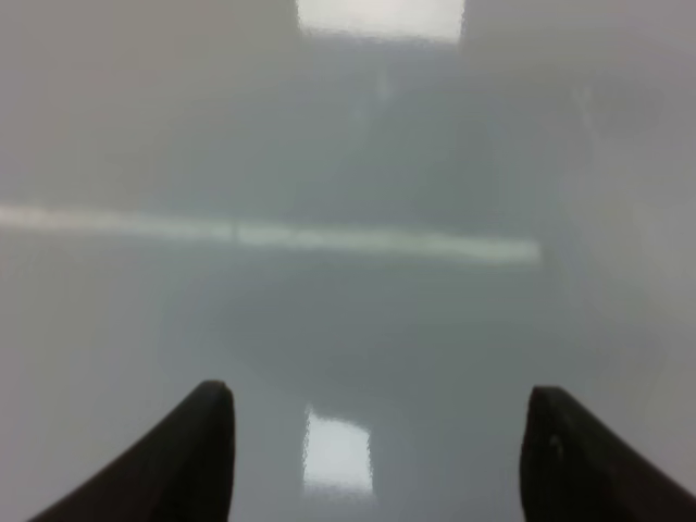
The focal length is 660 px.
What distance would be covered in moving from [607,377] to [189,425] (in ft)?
0.719

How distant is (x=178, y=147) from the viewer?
29.5 cm

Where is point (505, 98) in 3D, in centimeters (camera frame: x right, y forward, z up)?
(6.7, 29.3, 7.4)

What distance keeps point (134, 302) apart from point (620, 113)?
0.745ft

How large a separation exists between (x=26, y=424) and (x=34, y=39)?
0.172 m

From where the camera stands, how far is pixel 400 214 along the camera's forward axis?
28.8 cm

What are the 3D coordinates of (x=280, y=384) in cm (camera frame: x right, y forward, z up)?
(-3.1, 28.0, -5.1)

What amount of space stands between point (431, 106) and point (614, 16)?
0.299 feet

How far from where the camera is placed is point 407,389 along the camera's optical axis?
27.7 cm

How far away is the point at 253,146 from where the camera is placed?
0.294 meters

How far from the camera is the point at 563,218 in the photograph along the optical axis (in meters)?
0.286

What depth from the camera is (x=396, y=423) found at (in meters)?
0.276

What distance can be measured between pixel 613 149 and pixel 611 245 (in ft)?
0.139

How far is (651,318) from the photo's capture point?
0.279m

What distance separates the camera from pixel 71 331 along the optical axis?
0.938 ft

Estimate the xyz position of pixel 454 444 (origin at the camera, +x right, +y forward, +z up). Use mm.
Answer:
(41, 274, -74)

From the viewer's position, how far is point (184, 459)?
94 mm

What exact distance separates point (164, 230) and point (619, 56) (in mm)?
215
